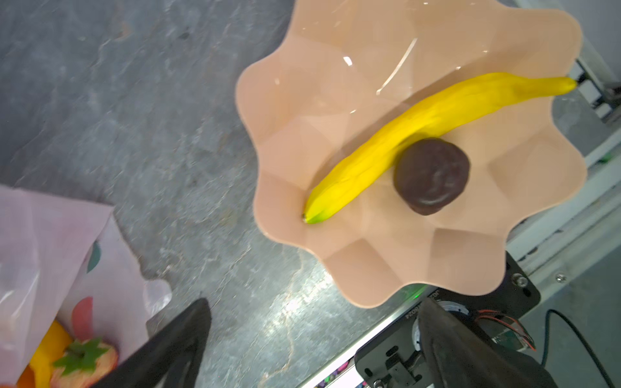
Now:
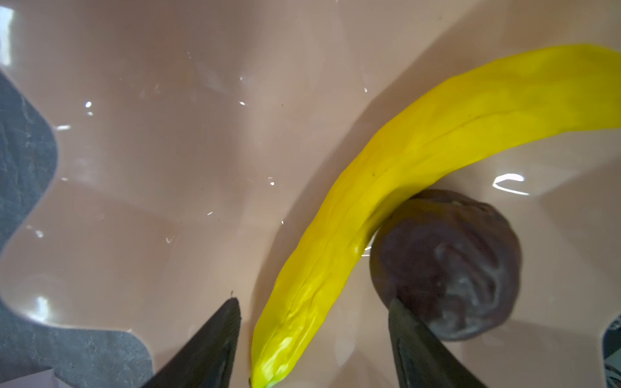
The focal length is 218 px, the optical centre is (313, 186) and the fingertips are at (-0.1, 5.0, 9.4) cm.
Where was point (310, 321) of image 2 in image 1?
[353, 187]
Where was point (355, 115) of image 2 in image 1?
[403, 98]
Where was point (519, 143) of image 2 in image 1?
[481, 114]
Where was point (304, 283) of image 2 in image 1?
[356, 165]
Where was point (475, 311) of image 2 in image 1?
[443, 189]
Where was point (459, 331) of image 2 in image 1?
[433, 200]
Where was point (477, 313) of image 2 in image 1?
[444, 189]
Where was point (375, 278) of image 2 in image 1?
[396, 179]
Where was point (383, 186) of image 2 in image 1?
[413, 126]
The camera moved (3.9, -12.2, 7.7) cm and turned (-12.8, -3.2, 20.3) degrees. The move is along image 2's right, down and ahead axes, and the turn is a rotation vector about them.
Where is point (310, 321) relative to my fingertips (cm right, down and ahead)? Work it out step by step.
Match in image 1: (353, 187)
Lens distortion: small
Without the rotation = (353, 187) rotated by (12.8, 3.2, -20.3) degrees = (356, 121)
Disparity in y = 121 - 321 = -200 px
Pixels from centre = 121 - 186 = -65 px
Depth = (focal length * move down - pixels from centre * move ahead) / disparity = (218 * (-12.2) - (-65) * 7.7) / (-200) = (-2659.6 - (-500.5)) / (-200) = -2159.1 / (-200) = 10.8 cm
Right of the camera: about -0.2 cm
Down from the camera: about 6.2 cm
From the fingertips = (right, down, depth) - fingertips = (-0.2, 6.2, 10.8) - (-0.1, 5.0, 9.4) = (-0.1, 1.2, 1.4) cm
Between the fingers? maybe
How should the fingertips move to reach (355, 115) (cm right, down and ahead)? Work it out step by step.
Match in image 1: (403, 98)
Lens distortion: small
Without the rotation = (403, 98) rotated by (12.8, 3.2, -20.3) degrees = (380, -2)
Disparity in y = -2 - 115 = -117 px
Pixels from centre = -2 - 186 = -188 px
Depth = (focal length * move down - pixels from centre * move ahead) / disparity = (218 * (-12.2) - (-188) * 7.7) / (-117) = (-2659.6 - (-1447.6)) / (-117) = -1212 / (-117) = 10.4 cm
Right of the camera: about 2.0 cm
Down from the camera: about -3.1 cm
From the fingertips = (right, down, depth) - fingertips = (2.0, -3.1, 10.4) - (-0.1, 5.0, 9.4) = (2.1, -8.1, 1.0) cm
Between the fingers? no
